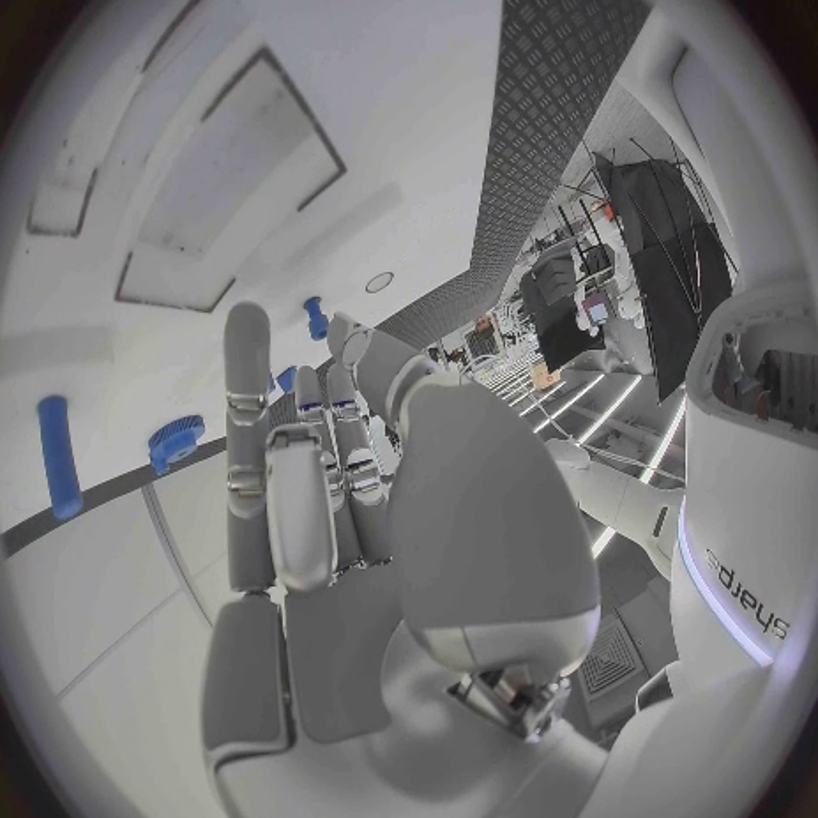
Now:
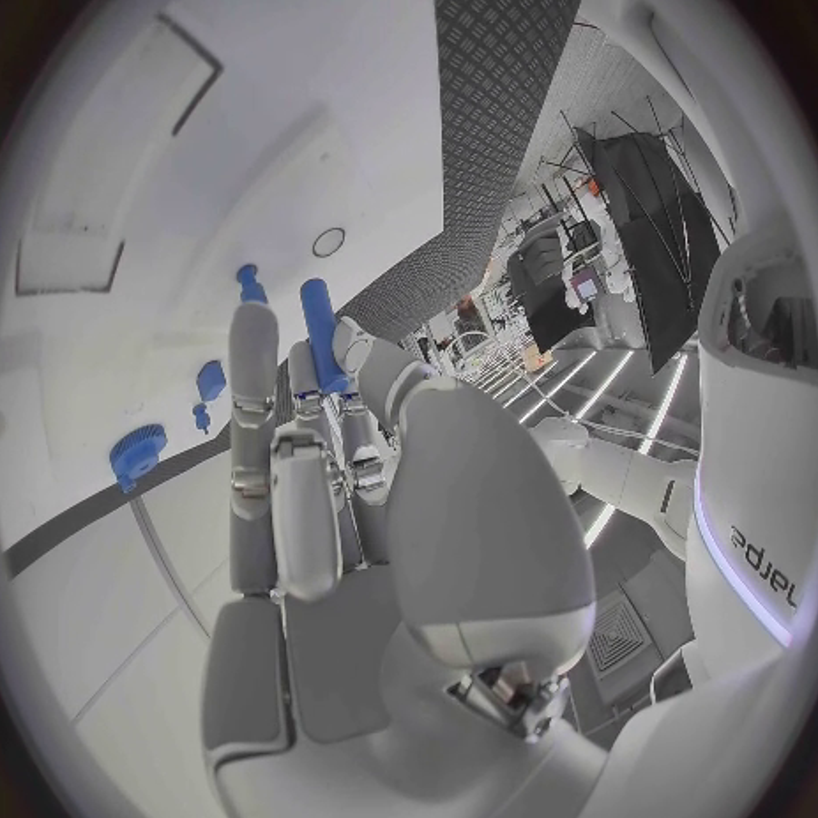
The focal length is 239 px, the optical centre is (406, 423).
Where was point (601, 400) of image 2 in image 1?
[607, 423]
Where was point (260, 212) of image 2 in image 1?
[334, 260]
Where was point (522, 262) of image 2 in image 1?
[535, 281]
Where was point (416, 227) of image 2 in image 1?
[447, 268]
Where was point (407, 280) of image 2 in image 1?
[431, 305]
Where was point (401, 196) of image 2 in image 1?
[440, 248]
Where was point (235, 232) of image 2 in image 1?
[312, 273]
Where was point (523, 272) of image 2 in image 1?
[536, 292]
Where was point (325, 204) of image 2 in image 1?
[383, 255]
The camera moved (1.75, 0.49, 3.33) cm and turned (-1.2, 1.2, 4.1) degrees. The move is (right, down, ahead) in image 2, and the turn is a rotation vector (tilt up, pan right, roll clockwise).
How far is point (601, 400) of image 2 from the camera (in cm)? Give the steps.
Match in image 1: (607, 423)
Lens distortion: too large to triangulate
Depth ≈ 269.8 cm
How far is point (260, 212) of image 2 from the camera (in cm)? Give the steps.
Match in image 1: (334, 260)
Lens distortion: too large to triangulate
Depth ≈ 7.7 cm
